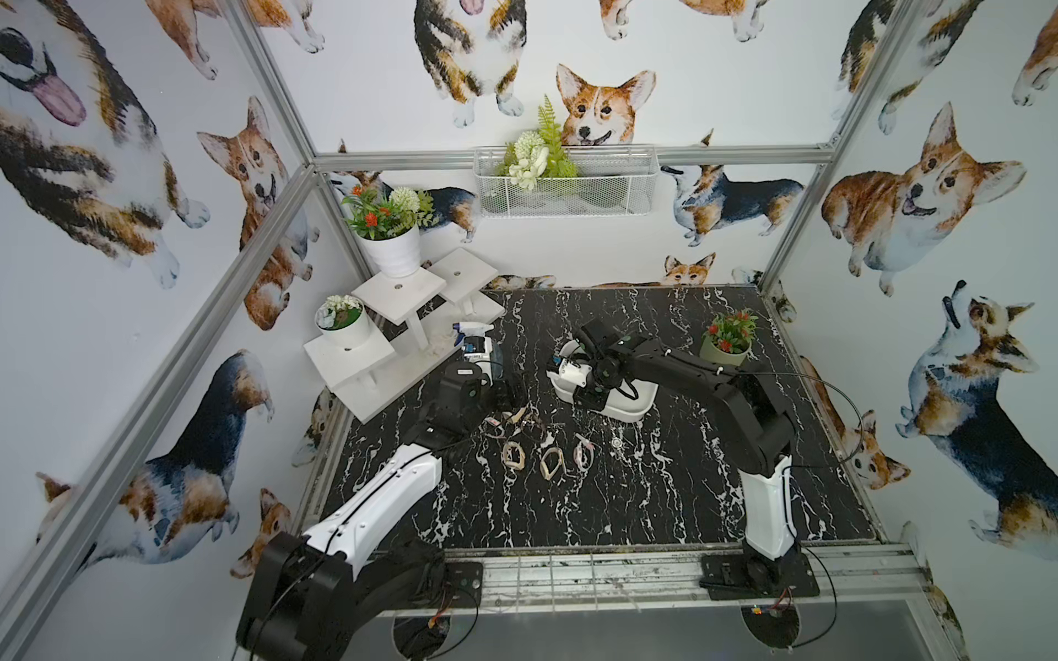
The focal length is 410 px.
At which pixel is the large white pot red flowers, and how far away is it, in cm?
(387, 227), 86.1 cm
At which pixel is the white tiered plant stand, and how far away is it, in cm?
(417, 315), 101.3 cm
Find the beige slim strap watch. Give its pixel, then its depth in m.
(549, 474), 0.857 m
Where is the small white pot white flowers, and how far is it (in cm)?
(343, 320), 85.9 cm
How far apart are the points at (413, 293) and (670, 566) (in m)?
0.77
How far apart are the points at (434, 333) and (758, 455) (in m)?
0.85
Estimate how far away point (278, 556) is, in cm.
41.2
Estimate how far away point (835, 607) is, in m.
0.72
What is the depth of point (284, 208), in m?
0.81
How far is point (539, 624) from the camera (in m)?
0.74
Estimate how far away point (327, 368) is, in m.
0.88
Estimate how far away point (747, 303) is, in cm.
121.4
